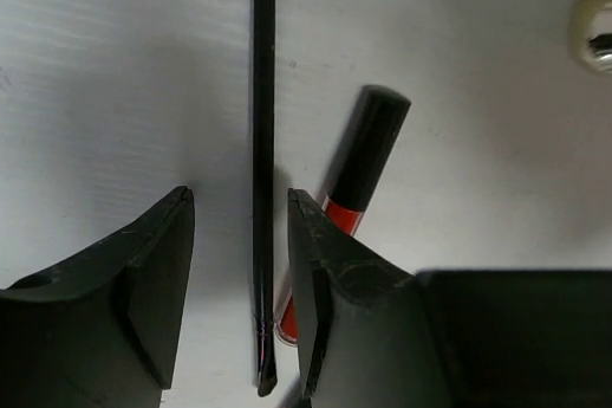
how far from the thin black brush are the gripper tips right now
1.6 cm
